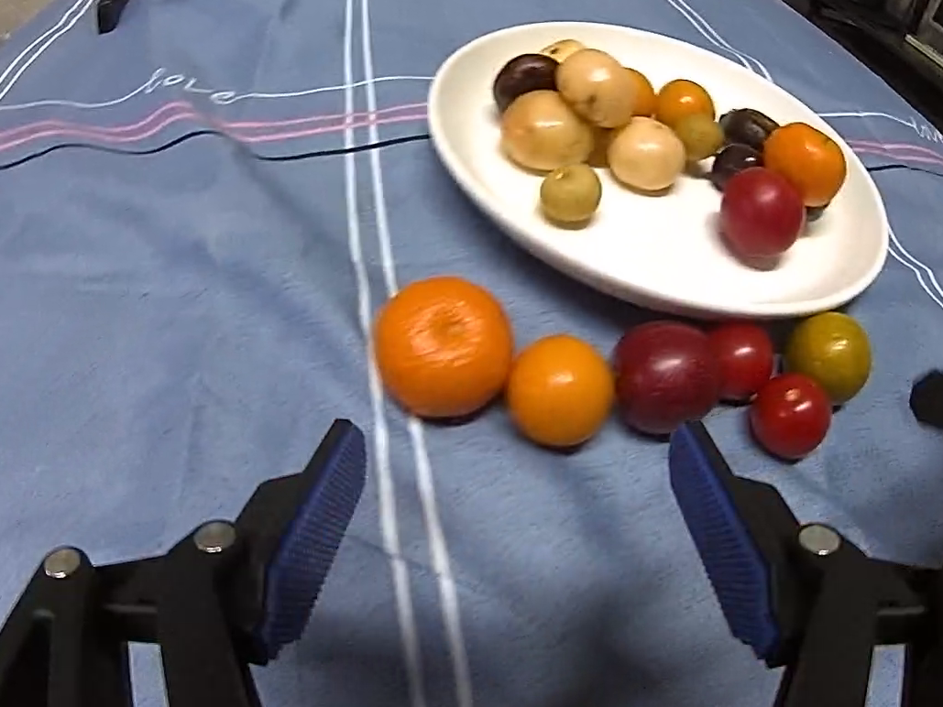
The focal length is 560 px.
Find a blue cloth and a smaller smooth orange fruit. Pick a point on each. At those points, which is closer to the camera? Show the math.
Blue cloth: pixel (103, 267), depth ≈ 20.2 cm
Smaller smooth orange fruit: pixel (561, 388), depth ≈ 16.8 cm
Comparison: 16.8 < 20.2
Closer to the camera: smaller smooth orange fruit
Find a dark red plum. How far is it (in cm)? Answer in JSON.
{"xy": [664, 378], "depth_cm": 17.4}
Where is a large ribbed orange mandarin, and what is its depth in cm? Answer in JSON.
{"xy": [443, 357], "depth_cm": 16.7}
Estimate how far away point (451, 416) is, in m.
0.182
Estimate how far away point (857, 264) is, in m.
0.241
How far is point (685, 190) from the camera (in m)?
0.289
